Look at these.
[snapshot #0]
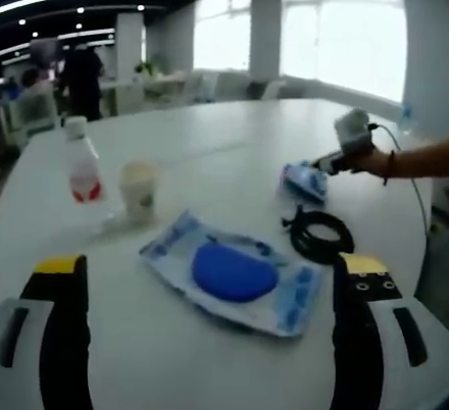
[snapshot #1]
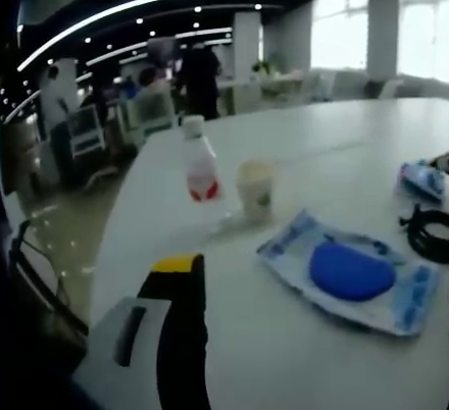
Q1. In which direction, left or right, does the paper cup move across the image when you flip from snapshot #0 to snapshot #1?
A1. Right.

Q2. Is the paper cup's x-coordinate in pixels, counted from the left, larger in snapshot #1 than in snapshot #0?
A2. Yes.

